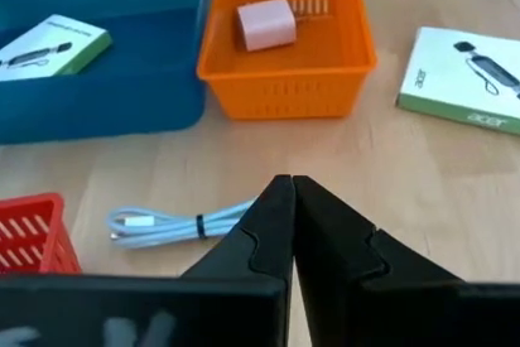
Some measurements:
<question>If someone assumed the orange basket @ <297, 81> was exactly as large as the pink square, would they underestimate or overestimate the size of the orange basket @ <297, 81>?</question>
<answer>underestimate</answer>
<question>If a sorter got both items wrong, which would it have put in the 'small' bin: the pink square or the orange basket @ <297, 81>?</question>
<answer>the orange basket</answer>
